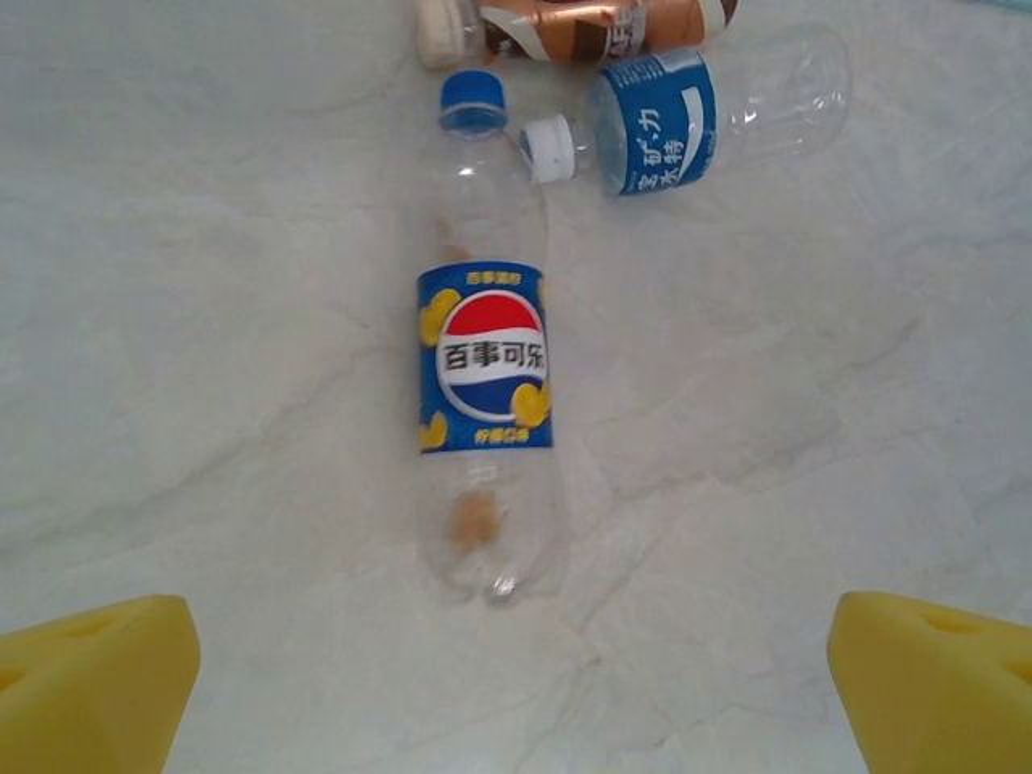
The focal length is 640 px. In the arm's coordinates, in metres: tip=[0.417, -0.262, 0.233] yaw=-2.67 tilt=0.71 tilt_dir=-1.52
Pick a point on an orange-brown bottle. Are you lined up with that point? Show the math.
Orange-brown bottle: at (460, 31)
Spot straight below the gripper: (356, 549)
Gap right in the image: about 0.035 m
Gap up in the image: about 0.242 m
Image right, in the arm's axes = (cos(yaw), sin(yaw)) = (cos(-2.67), sin(-2.67)) = (-0.891, -0.454)
Image up, in the arm's axes = (-sin(yaw), cos(yaw)) = (0.454, -0.891)
Move = gap right * image right + gap up * image up = 0.035 * (-0.891, -0.454) + 0.242 * (0.454, -0.891) = (0.079, -0.232) m
Goal = tip + move = (0.417, -0.262) + (0.079, -0.232) = (0.496, -0.494) m
Distance to move = sqrt(0.079^2 + (-0.232)^2) = 0.245 m
Lined up (within 0.02 m)? 0.245 >= 0.02, so no
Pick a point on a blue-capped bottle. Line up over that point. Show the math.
Blue-capped bottle: at (492, 532)
Spot straight below the gripper: (356, 549)
Gap right in the image: about 0.064 m
Gap up in the image: about 0.007 m
Image right, in the arm's axes = (cos(yaw), sin(yaw)) = (cos(-2.67), sin(-2.67)) = (-0.891, -0.454)
Image up, in the arm's axes = (-sin(yaw), cos(yaw)) = (0.454, -0.891)
Move = gap right * image right + gap up * image up = 0.064 * (-0.891, -0.454) + 0.007 * (0.454, -0.891) = (-0.054, -0.035) m
Goal = tip + move = (0.417, -0.262) + (-0.054, -0.035) = (0.363, -0.297) m
Distance to move = sqrt((-0.054)^2 + (-0.035)^2) = 0.064 m
Already lined up (within 0.02 m)? 0.064 >= 0.02, so no
